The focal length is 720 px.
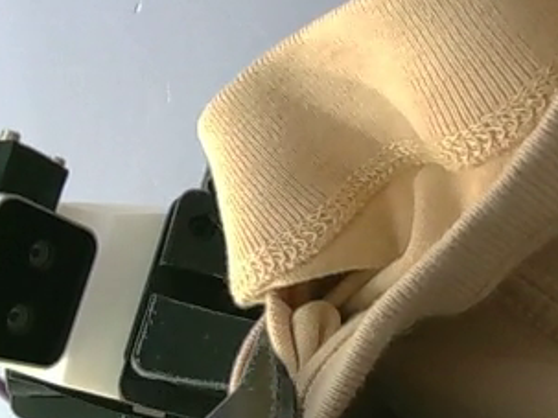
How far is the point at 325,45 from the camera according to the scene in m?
0.127

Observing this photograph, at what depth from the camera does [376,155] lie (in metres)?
0.127

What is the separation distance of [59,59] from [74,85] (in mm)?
30

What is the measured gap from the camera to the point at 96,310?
8.17 inches

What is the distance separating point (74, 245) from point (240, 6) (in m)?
0.638

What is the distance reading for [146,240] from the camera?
0.209 meters

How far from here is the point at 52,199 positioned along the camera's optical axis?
0.674 feet

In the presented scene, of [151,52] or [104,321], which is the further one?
[151,52]

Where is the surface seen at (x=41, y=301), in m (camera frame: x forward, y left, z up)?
(0.198, 0.064, -0.025)

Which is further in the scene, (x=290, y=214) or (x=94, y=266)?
(x=94, y=266)

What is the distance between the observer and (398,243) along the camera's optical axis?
0.128m

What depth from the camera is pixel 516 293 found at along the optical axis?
15.1cm

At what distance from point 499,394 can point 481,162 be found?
0.167 ft

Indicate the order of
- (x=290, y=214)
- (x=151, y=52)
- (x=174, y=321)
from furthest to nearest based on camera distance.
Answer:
(x=151, y=52) > (x=174, y=321) > (x=290, y=214)

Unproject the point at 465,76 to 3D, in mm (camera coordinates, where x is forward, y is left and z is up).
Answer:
(117, -30, 21)

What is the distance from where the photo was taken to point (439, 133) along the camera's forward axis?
4.73 inches

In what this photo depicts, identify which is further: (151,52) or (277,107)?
(151,52)

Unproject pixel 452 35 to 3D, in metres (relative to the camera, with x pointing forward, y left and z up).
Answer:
(0.117, -0.028, 0.028)

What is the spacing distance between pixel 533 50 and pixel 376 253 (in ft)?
0.139

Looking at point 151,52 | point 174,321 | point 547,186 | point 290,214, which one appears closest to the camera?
point 547,186

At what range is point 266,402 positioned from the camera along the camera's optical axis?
0.101 meters

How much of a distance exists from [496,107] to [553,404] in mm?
64

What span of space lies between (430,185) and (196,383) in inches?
3.80
